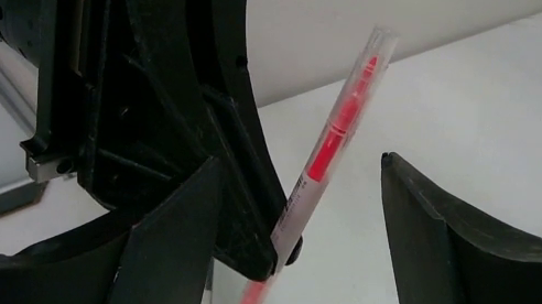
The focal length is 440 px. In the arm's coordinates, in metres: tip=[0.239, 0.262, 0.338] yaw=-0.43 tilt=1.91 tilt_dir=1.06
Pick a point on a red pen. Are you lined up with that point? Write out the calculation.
Red pen: at (328, 152)
Spot straight below the gripper: (305, 172)
Gap right in the picture ≈ 0.010 m
Gap up in the picture ≈ -0.002 m
Picture right, in the arm's axes = (cos(yaw), sin(yaw)) = (cos(-0.43), sin(-0.43)) = (0.909, -0.417)
Picture up, in the arm's axes = (-sin(yaw), cos(yaw)) = (0.417, 0.909)
Move = gap right * picture right + gap up * picture up = 0.010 * (0.909, -0.417) + (-0.002) * (0.417, 0.909) = (0.008, -0.006) m
Target = tip + move = (0.239, 0.262) + (0.008, -0.006) = (0.247, 0.256) m
Distance to move = sqrt(0.008^2 + (-0.006)^2) = 0.010 m
Lined up (within 0.02 m)? 0.010 < 0.02, so yes
